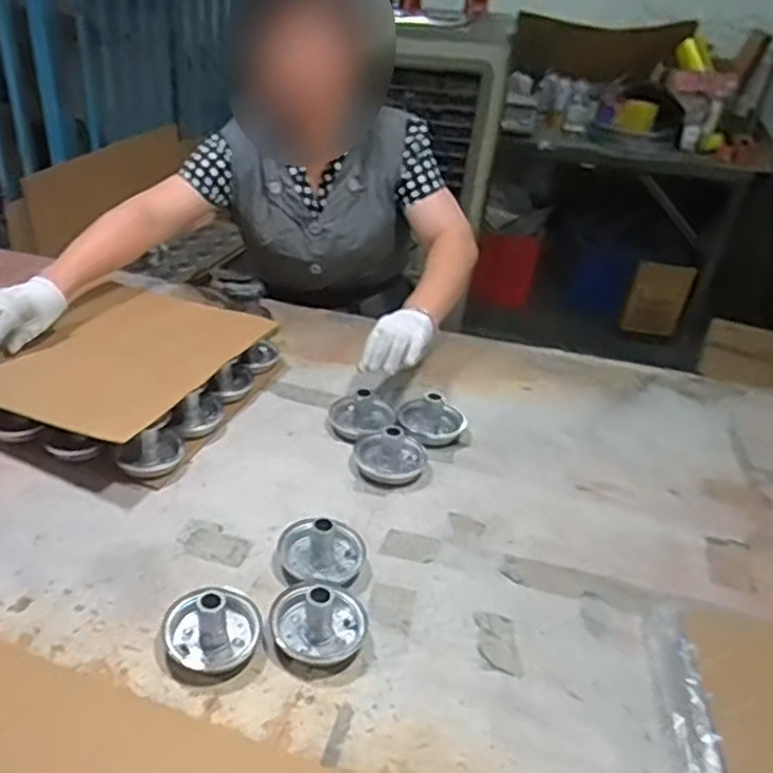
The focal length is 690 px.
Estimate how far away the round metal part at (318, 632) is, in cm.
66.5
